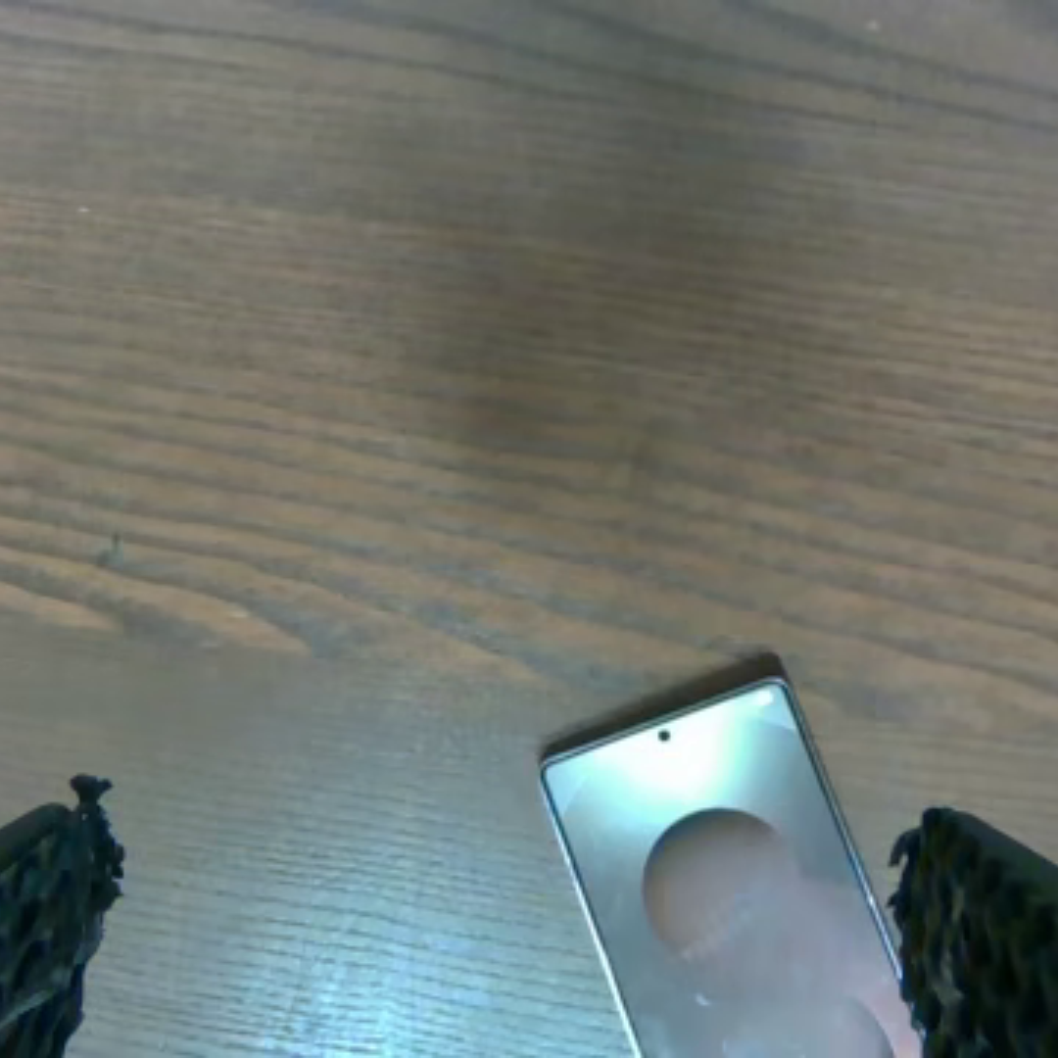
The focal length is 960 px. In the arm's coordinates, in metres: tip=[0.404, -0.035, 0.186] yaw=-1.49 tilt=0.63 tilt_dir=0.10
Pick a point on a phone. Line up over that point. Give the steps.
Phone: pixel (718, 871)
Where the gripper would land: (510, 752)
Offset right in the picture ≈ 0.060 m
Offset up in the picture ≈ -0.033 m
Picture right, in the arm's axes = (cos(yaw), sin(yaw)) = (cos(-1.49), sin(-1.49)) = (0.081, -0.997)
Picture up, in the arm's axes = (-sin(yaw), cos(yaw)) = (0.997, 0.081)
Move = offset right × picture right + offset up × picture up = 0.060 × (0.081, -0.997) + (-0.033) × (0.997, 0.081) = (-0.028, -0.062) m
Target = tip + move = (0.404, -0.035) + (-0.028, -0.062) = (0.376, -0.097) m
Length of the move = √((-0.028)² + (-0.062)²) = 0.068 m
Lined up already (within 0.02 m)? 0.068 ≥ 0.02, so no
